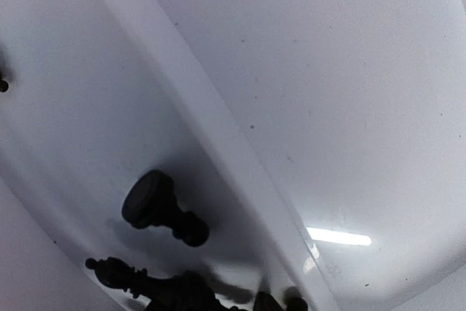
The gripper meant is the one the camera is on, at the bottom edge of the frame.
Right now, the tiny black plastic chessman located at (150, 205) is 2.1 in from the gripper tips.
